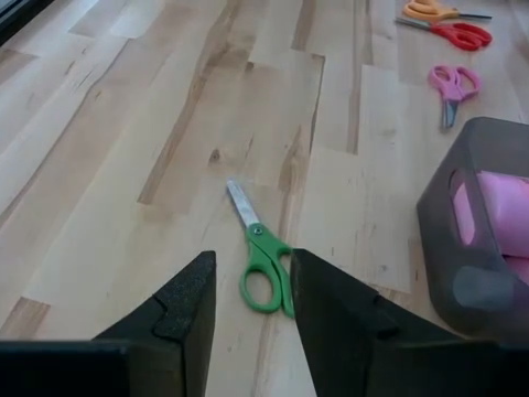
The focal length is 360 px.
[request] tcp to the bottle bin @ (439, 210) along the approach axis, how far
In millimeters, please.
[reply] Still 150 millimeters.
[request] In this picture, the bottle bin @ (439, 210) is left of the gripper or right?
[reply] I'm going with right.
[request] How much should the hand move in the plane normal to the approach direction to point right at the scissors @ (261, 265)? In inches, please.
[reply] The alignment correction needed for the scissors @ (261, 265) in the gripper's frame is 0.7 inches to the right and 3.0 inches down.
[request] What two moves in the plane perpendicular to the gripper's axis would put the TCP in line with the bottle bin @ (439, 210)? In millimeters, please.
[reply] The in-plane displacement from the gripper axis to the bottle bin @ (439, 210) amounts to 152 millimeters to the right and 40 millimeters down.
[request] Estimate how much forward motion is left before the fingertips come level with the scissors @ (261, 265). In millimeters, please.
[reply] About 132 millimeters along the axis.
